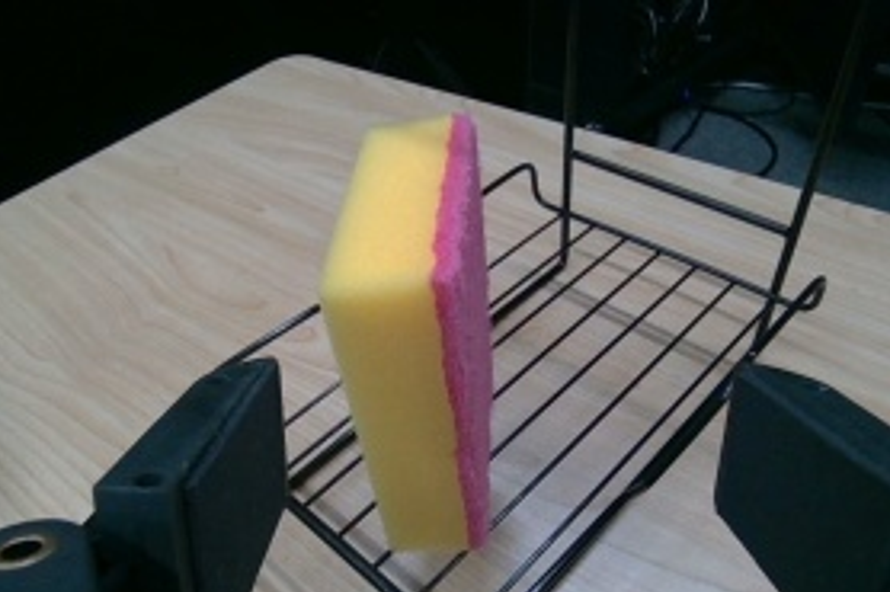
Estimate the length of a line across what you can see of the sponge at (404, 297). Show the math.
True size ≈ 11.5 cm
Edge pixels: (393, 126), (420, 547)
Size in the image = √((420 − 393)² + (547 − 126)²) = 422 px
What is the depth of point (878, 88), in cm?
171.0
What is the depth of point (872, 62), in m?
1.318
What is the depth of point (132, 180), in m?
0.479
